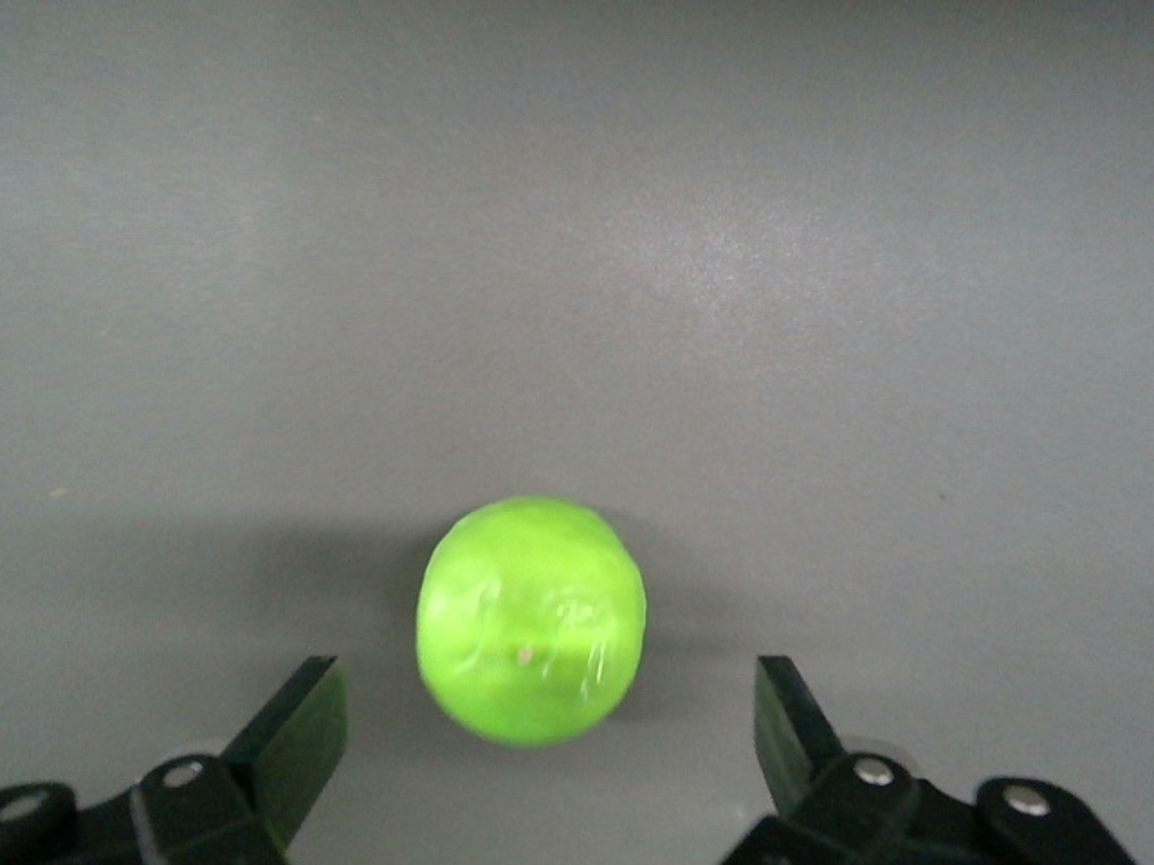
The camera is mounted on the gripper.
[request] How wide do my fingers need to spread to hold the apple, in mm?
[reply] 67
